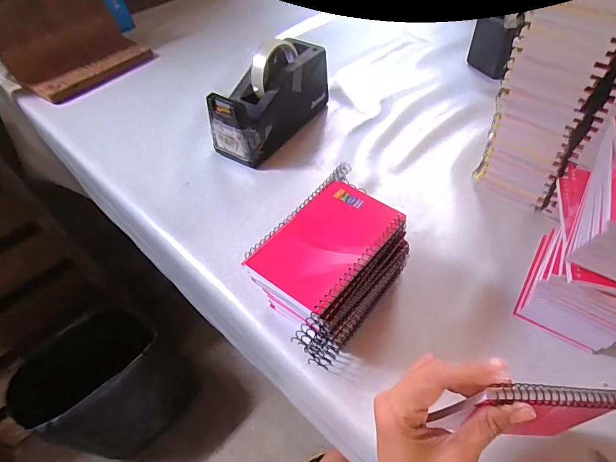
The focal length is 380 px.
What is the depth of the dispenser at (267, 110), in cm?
55.4
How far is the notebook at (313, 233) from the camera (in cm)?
34.6
